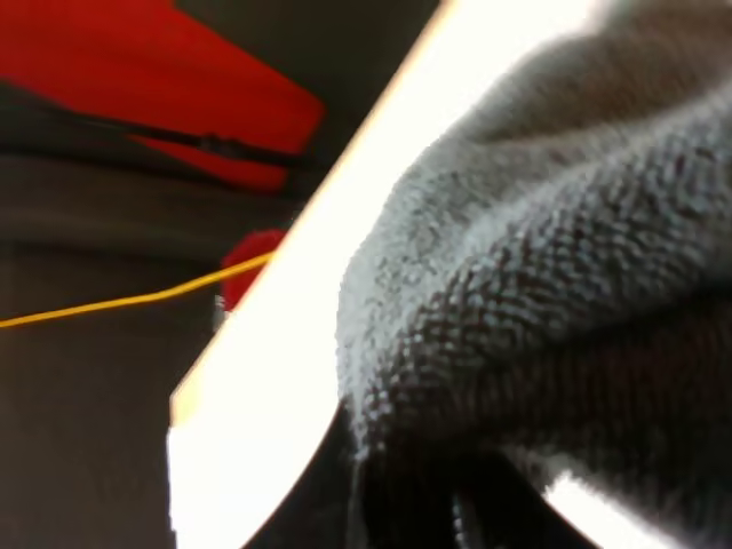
For this image, determine the depth of the point at (269, 247).
a. 303.7 centimetres
b. 497.6 centimetres
c. 185.4 centimetres
d. 113.1 centimetres
Answer: d. 113.1 centimetres
is the camera less than 250 centimetres away from the point at (110, 181)
a. Yes
b. No
Answer: a. Yes
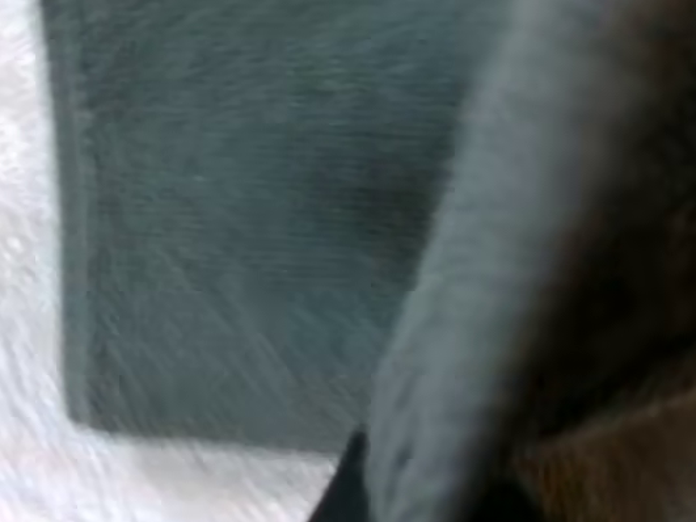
For this image, determine the depth of the point at (560, 189).
a. 8.5 centimetres
b. 14.1 centimetres
c. 23.5 centimetres
d. 39.1 centimetres
Answer: b. 14.1 centimetres
is the camera less than 9.5 centimetres away from the point at (89, 93)
a. No
b. Yes
Answer: a. No
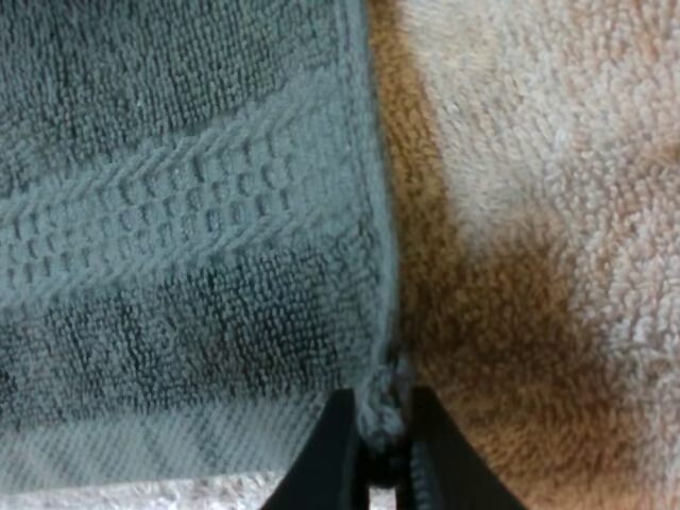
For this image, determine the depth of the point at (141, 162).
a. 28.6 centimetres
b. 14.3 centimetres
c. 57.2 centimetres
Answer: b. 14.3 centimetres
is the camera less than 19 centimetres away from the point at (201, 215)
a. No
b. Yes
Answer: b. Yes
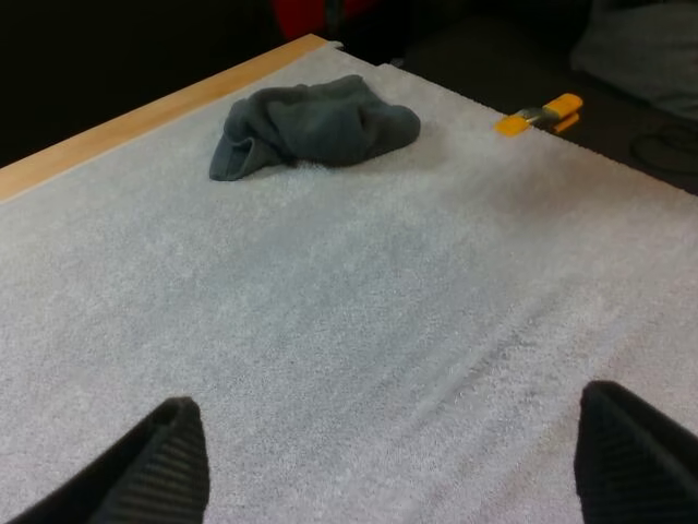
For this image, determine the depth of the point at (81, 417).
a. 98.1 centimetres
b. 45.7 centimetres
Answer: b. 45.7 centimetres
is the camera less than 100 centimetres away from the point at (113, 146)
a. No
b. Yes
Answer: b. Yes
